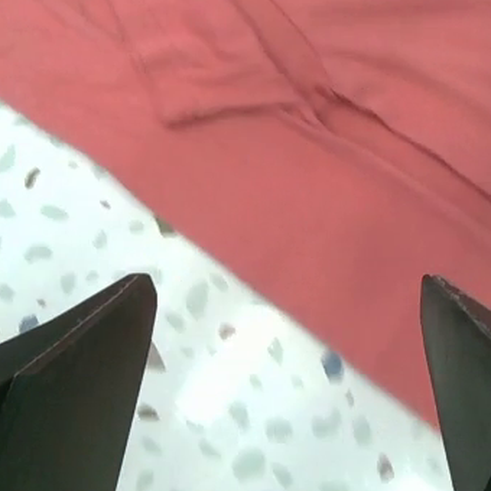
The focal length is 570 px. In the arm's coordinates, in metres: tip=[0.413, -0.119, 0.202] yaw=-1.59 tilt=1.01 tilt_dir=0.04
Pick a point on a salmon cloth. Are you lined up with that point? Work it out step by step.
Salmon cloth: pixel (354, 113)
Spot straight below the gripper: (328, 287)
Gap right in the image ≈ 0.016 m
Gap up in the image ≈ 0.107 m
Image right, in the arm's axes = (cos(yaw), sin(yaw)) = (cos(-1.59), sin(-1.59)) = (-0.019, -1.000)
Image up, in the arm's axes = (-sin(yaw), cos(yaw)) = (1.000, -0.019)
Move = gap right · image right + gap up · image up = 0.016 · (-0.019, -1.000) + 0.107 · (1.000, -0.019) = (0.107, -0.018) m
New position = tip + move = (0.413, -0.119) + (0.107, -0.018) = (0.520, -0.137) m
Length of the move = √(0.107² + (-0.018)²) = 0.109 m
Lined up (within 0.02 m)? 0.109 ≥ 0.02, so no
